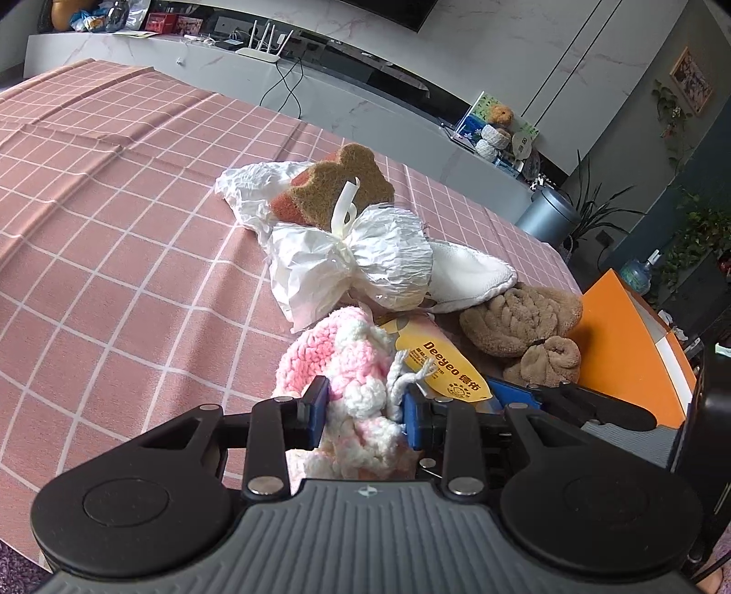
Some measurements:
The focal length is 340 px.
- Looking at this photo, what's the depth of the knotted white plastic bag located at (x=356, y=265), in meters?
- About 0.216 meters.
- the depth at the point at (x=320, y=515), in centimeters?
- About 5.2 centimeters.
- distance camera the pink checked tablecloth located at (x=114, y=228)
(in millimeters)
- About 196 millimeters.
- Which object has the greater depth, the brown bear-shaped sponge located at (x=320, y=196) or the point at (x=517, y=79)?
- The point at (x=517, y=79).
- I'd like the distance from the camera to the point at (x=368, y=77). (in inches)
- About 53.4 inches.
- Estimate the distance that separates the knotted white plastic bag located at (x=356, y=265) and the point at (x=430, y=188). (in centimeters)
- About 33.9 centimeters.
